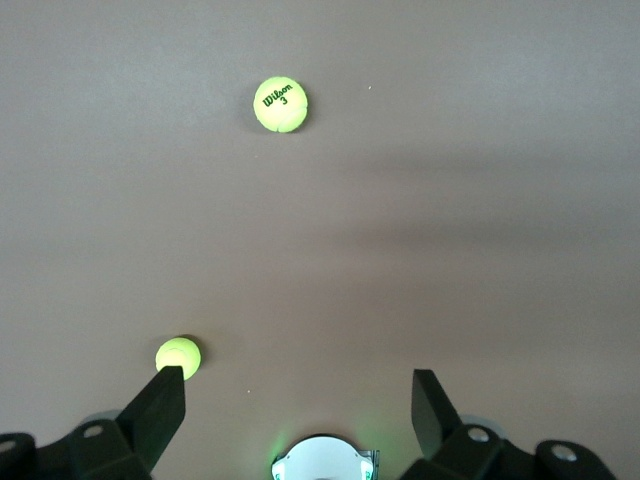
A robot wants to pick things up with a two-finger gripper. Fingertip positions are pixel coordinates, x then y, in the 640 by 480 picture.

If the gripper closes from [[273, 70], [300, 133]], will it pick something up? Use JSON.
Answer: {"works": true}

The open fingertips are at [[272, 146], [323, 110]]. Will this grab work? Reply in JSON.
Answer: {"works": false, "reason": "slips"}

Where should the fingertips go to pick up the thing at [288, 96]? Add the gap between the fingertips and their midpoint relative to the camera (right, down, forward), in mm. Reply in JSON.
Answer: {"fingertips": [[267, 136], [295, 72]], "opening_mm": 87, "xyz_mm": [-54, -180, 500]}

